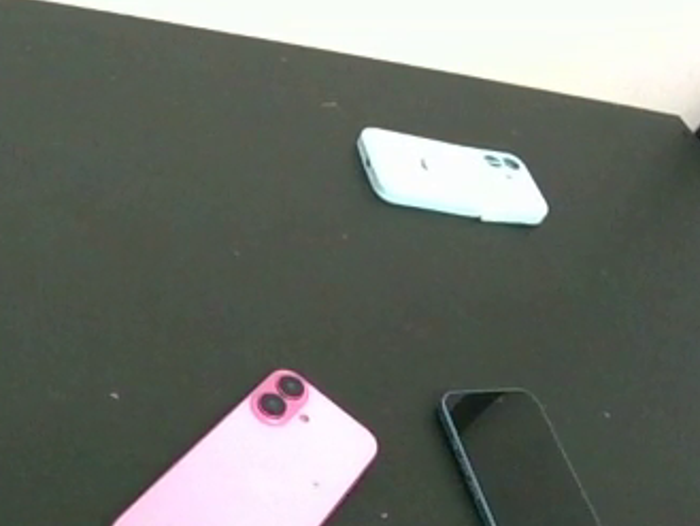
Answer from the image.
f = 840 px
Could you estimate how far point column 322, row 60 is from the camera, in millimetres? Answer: approximately 716 mm
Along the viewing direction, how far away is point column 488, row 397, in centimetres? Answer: approximately 50 cm
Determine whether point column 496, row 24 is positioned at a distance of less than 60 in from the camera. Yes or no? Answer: yes
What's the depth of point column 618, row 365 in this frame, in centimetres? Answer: approximately 58 cm
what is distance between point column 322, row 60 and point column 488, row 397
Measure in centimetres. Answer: approximately 34 cm
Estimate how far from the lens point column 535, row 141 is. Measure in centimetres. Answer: approximately 77 cm
